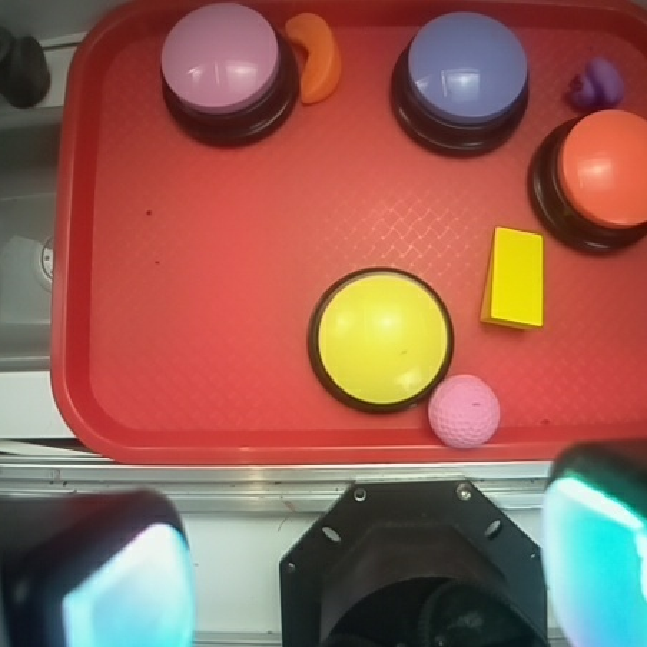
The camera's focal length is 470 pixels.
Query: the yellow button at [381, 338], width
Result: It's about 8.0 centimeters across.
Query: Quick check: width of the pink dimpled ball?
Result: roughly 4.0 centimeters
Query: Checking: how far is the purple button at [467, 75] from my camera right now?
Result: Estimated at 26.2 centimeters.
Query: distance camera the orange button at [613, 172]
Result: It's roughly 25.9 centimeters from the lens.
